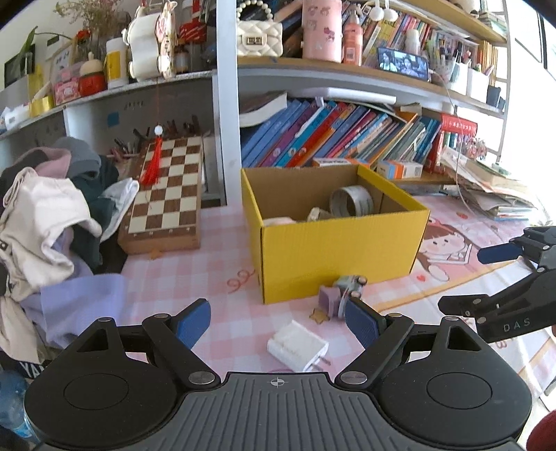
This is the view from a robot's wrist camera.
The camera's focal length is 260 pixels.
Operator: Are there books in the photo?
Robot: Yes, there are books.
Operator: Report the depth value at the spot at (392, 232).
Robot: approximately 0.32m
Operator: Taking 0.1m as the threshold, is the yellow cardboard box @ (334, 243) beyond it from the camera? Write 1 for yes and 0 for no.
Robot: 1
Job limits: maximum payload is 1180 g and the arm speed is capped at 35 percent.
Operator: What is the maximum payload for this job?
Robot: 1180 g
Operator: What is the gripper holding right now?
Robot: The gripper does not appear to be holding anything.
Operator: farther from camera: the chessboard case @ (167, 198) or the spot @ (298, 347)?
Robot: the chessboard case
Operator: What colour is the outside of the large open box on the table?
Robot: The outside of the large open box is yellow.
